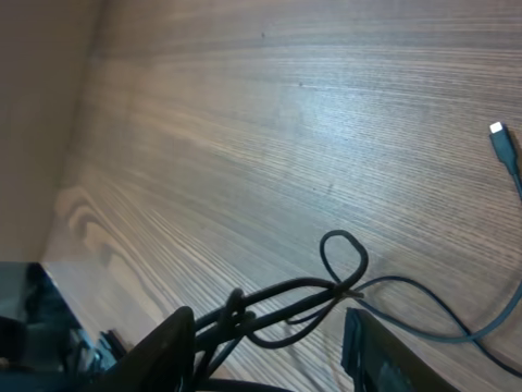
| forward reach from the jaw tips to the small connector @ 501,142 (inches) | 7 |
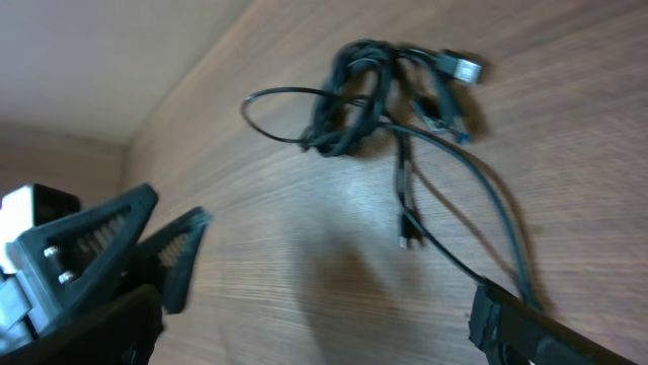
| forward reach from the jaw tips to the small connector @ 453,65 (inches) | 6 |
